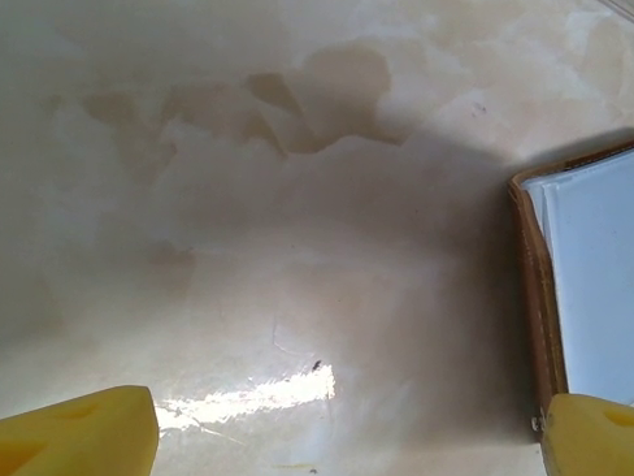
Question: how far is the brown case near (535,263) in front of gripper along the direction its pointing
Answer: Looks like 7.2 cm.

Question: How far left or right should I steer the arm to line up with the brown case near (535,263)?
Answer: Roughly 5.8 cm to the right for the brown case near (535,263).

